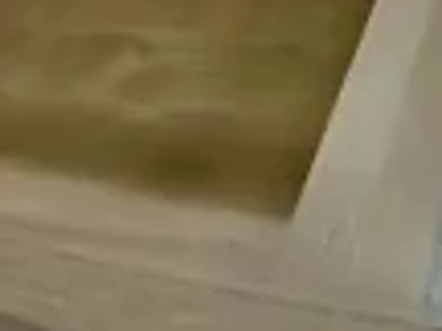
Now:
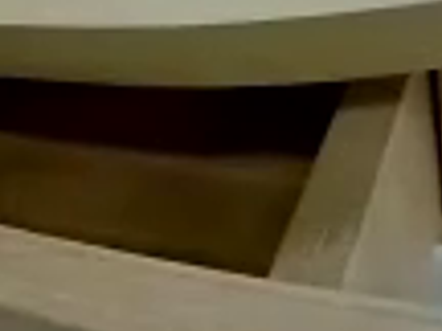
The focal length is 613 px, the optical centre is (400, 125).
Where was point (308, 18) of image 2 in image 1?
out of view
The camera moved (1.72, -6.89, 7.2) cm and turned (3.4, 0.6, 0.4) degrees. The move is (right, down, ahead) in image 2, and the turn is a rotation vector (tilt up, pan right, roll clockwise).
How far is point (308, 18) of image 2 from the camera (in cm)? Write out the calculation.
In image 1: out of view, so can't triangulate
Estimated depth ≈ 10.7 cm
